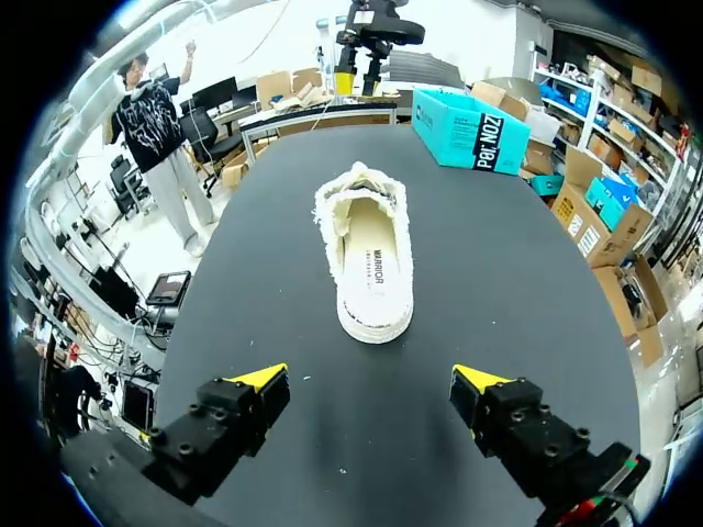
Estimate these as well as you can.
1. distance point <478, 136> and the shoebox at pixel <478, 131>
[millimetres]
~14 mm
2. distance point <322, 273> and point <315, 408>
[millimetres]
~159 mm
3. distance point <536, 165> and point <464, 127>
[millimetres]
~1564 mm
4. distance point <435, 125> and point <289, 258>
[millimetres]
~434 mm
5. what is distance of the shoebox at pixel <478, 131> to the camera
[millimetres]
~372 mm
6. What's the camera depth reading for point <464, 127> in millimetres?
~371 mm
